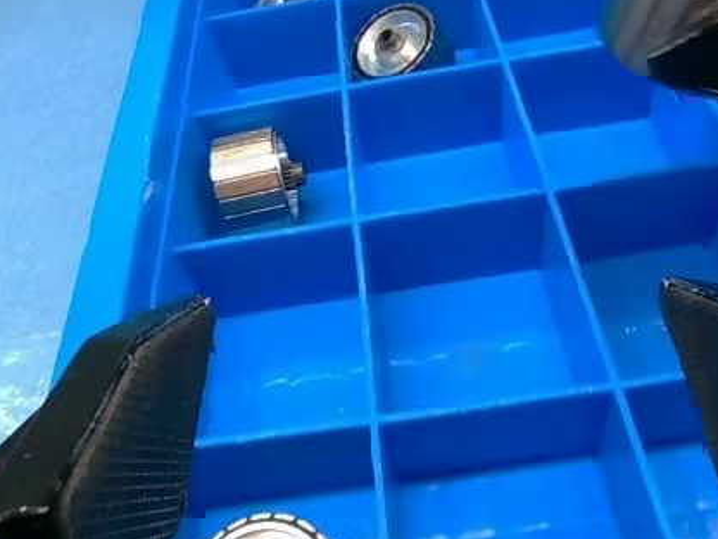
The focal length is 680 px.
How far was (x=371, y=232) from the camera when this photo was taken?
191 mm

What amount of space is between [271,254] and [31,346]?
0.101 m

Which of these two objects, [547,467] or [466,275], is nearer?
[547,467]

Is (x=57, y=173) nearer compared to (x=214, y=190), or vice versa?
(x=214, y=190)

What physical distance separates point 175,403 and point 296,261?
0.365ft

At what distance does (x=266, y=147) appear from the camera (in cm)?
20.9

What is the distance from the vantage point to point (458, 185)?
0.757ft

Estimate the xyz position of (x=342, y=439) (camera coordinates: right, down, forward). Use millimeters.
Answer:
(-4, 38, 156)

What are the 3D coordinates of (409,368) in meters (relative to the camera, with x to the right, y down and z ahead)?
(0.014, 0.028, 0.196)

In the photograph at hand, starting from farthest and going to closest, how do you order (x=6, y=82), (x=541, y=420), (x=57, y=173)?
1. (x=6, y=82)
2. (x=57, y=173)
3. (x=541, y=420)

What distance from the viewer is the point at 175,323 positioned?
0.092m

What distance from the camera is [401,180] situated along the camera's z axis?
0.770ft

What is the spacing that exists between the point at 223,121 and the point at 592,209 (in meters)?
0.120

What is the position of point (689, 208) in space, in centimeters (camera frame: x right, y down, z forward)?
(9.3, -1.7, 18.8)

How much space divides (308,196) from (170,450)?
0.161 m

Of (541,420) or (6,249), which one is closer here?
(541,420)

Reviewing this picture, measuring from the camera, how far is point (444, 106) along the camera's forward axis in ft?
0.734

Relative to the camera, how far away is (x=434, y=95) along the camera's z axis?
220 millimetres

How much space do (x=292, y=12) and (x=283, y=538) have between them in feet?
0.622

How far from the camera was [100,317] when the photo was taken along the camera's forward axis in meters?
0.154

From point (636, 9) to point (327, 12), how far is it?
6.34 inches

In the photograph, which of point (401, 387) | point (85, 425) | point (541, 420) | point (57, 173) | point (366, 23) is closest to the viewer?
point (85, 425)

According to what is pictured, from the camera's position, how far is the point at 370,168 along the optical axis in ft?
0.787
